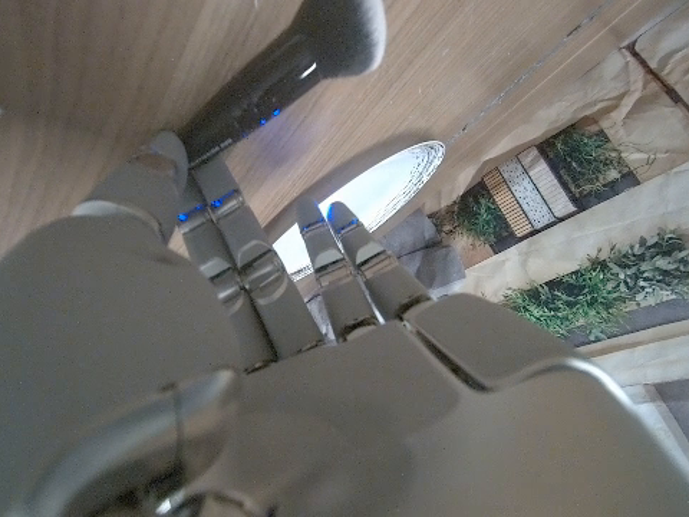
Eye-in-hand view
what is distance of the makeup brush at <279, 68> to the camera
120 mm
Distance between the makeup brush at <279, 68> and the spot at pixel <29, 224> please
114 mm
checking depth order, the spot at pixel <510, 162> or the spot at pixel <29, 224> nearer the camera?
the spot at pixel <29, 224>
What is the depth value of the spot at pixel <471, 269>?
654 mm
